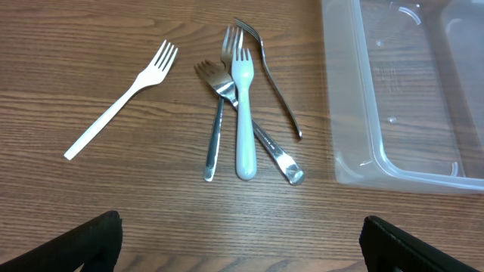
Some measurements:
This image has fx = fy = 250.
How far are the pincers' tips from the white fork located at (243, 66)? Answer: 22.2 centimeters.
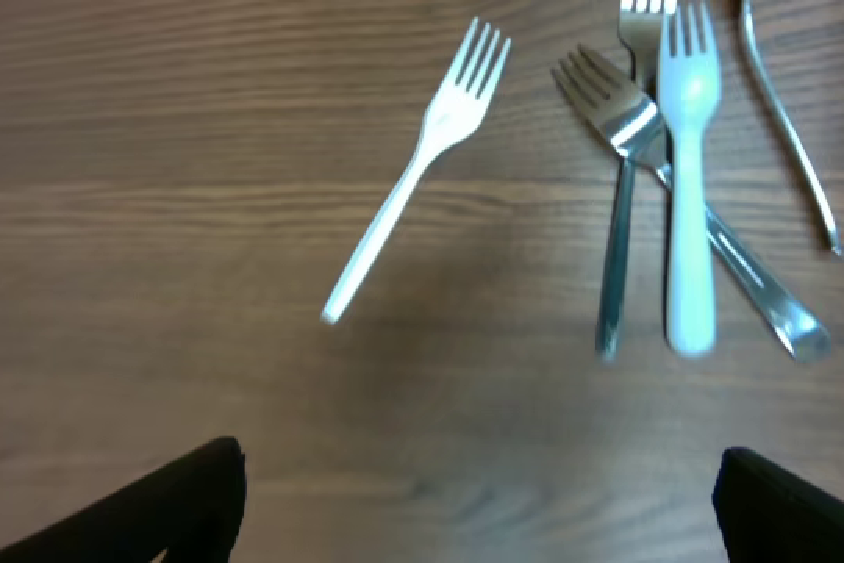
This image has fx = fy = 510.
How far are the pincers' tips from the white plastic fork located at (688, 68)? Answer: 19.7 centimeters.
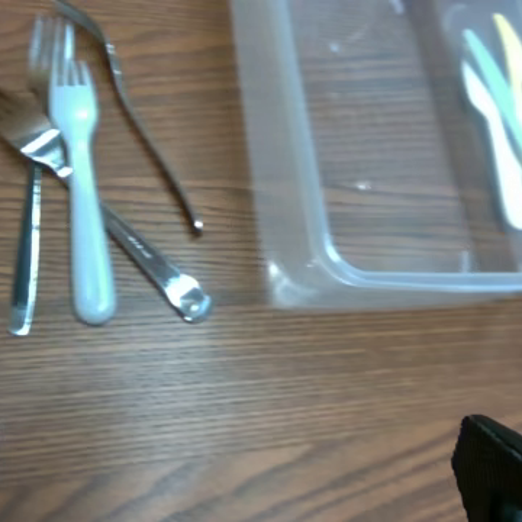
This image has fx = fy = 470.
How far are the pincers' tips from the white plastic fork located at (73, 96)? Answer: 23.3 centimeters.
